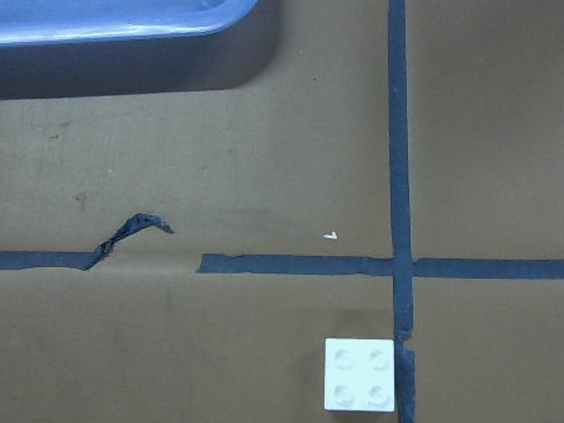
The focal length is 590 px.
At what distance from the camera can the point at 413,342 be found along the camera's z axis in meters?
0.29

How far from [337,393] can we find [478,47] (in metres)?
0.20

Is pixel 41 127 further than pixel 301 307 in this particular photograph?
Yes

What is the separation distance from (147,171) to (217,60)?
0.07m

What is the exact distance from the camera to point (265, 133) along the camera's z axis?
324mm

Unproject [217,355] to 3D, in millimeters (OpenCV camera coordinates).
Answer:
(-32, 71, 292)

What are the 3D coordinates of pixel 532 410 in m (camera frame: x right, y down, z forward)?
(0.120, 0.095, 0.273)

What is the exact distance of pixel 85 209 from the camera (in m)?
0.32

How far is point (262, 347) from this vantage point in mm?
291

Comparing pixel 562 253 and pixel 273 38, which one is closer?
pixel 562 253

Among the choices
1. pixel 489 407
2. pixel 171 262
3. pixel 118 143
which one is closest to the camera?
pixel 489 407

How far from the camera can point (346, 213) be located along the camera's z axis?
30.8 centimetres

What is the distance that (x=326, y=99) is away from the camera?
0.33 meters

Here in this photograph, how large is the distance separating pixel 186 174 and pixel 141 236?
41 millimetres

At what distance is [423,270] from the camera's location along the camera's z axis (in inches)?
11.66

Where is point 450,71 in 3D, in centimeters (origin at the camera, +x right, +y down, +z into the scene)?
(9.4, -7.8, 32.6)

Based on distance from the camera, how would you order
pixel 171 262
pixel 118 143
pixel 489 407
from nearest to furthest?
pixel 489 407 < pixel 171 262 < pixel 118 143

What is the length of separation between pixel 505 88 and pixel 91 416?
0.27 metres

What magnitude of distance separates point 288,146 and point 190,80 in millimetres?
68

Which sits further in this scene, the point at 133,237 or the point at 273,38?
the point at 273,38

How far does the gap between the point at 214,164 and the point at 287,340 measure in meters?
0.10

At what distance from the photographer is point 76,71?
343mm

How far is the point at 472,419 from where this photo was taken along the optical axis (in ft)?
0.90
